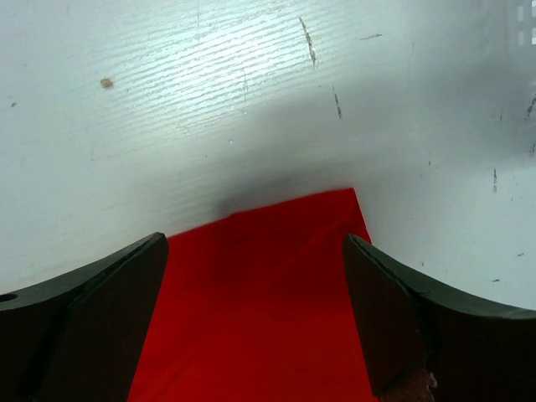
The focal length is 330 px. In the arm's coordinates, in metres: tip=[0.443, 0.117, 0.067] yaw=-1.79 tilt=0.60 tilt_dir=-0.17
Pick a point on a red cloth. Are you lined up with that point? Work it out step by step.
Red cloth: at (254, 326)
Going straight down, the gripper lands at: (260, 209)
Error right in the picture ≈ -0.004 m
Error up in the picture ≈ -0.083 m
Picture right, in the arm's axes = (cos(yaw), sin(yaw)) = (cos(-1.79), sin(-1.79)) = (-0.217, -0.976)
Picture up, in the arm's axes = (-sin(yaw), cos(yaw)) = (0.976, -0.217)
Move = error right × picture right + error up × picture up = -0.004 × (-0.217, -0.976) + (-0.083) × (0.976, -0.217) = (-0.080, 0.022) m
Goal = tip + move = (0.443, 0.117) + (-0.080, 0.022) = (0.363, 0.139) m
Distance to move = √((-0.080)² + 0.022²) = 0.083 m
Lined up (within 0.02 m)? 0.083 ≥ 0.02, so no
